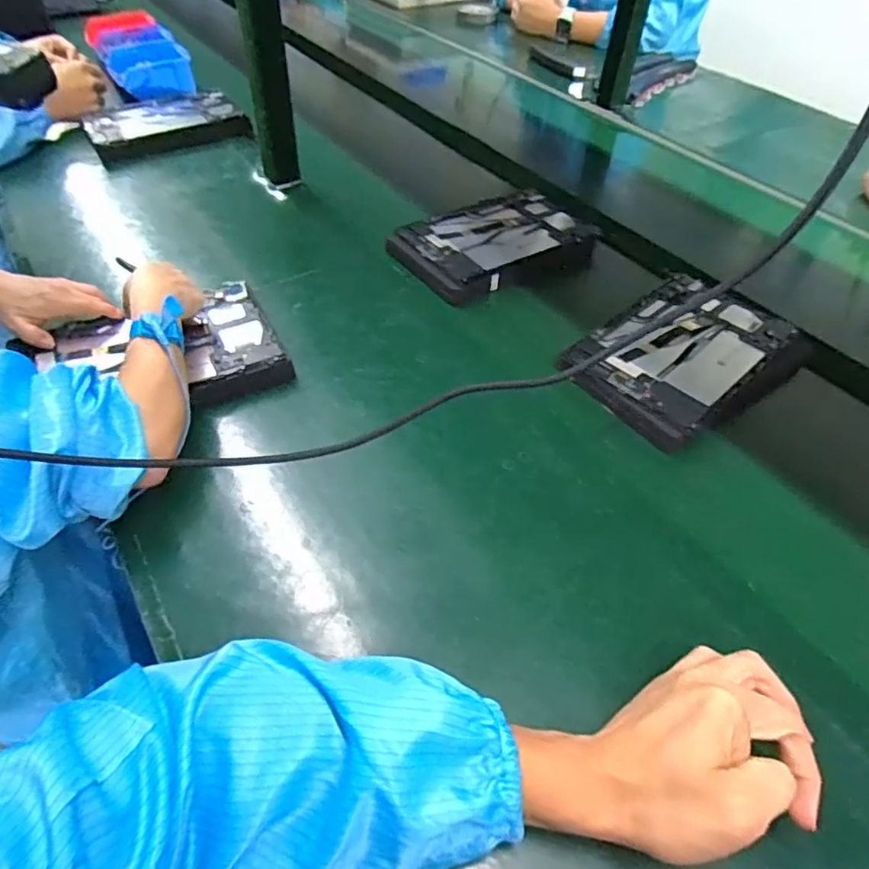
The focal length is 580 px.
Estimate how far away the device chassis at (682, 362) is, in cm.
63.5
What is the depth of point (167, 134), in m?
1.006
